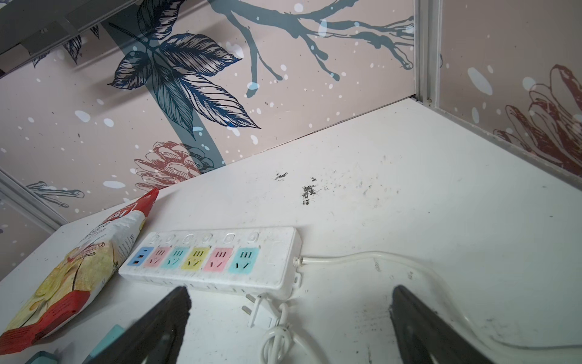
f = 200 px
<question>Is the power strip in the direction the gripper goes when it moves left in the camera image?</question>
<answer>yes</answer>
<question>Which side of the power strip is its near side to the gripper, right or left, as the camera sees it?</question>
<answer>right</answer>
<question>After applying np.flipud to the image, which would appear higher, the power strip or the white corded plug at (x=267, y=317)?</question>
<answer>the white corded plug</answer>
